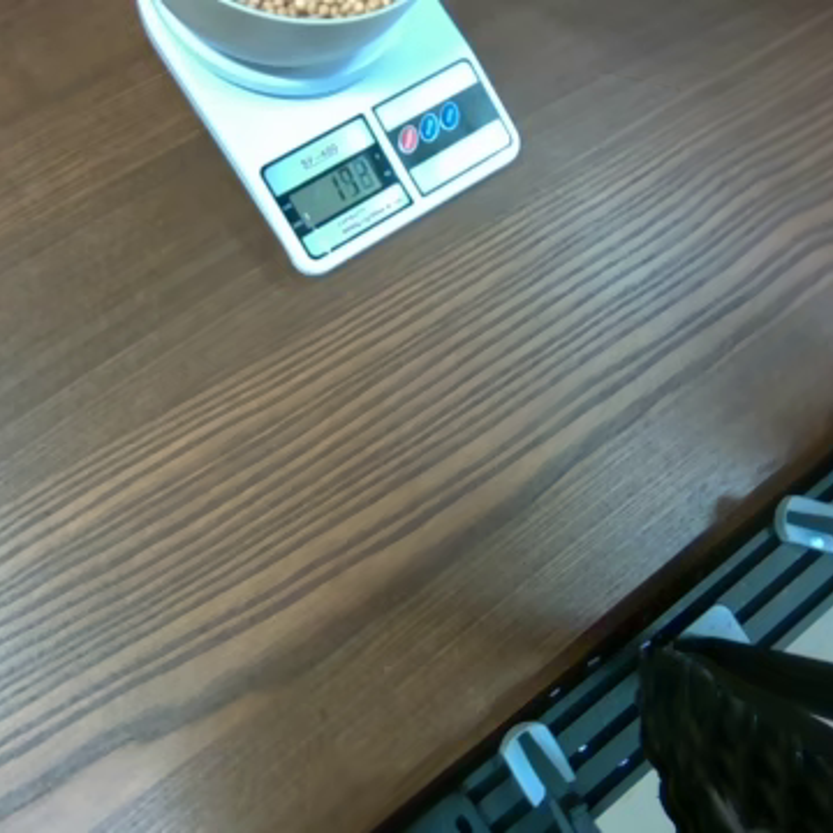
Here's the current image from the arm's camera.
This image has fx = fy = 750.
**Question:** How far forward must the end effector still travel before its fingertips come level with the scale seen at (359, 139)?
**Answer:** 35.1 cm.

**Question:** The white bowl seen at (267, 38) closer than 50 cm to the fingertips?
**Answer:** Yes.

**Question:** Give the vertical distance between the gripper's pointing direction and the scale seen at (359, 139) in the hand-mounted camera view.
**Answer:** Up: 3.0 cm.

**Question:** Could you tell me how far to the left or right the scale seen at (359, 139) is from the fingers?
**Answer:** Right: 2.5 cm.

